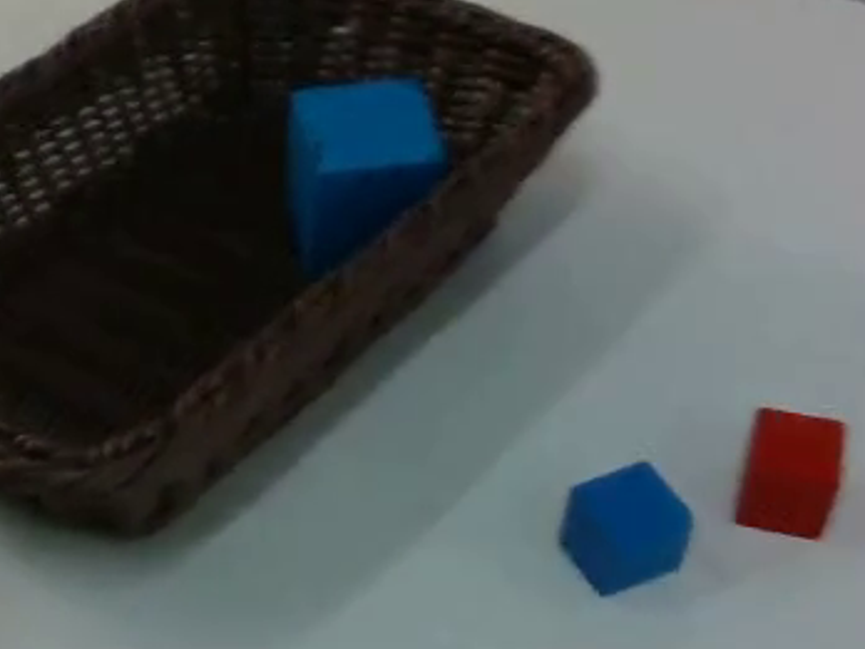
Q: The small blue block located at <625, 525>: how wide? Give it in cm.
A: Maybe 4.0 centimetres.
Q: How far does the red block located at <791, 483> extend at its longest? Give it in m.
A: 0.039 metres, roughly.
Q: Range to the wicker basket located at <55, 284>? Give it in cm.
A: Looks like 60.5 centimetres.
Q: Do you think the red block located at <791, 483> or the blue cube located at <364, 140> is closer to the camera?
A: The red block is closer to the camera.
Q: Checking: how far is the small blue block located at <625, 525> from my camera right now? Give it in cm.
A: It's about 47.9 centimetres away.
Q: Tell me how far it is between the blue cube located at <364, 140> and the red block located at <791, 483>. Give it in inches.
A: About 7.9 inches, straight-line.
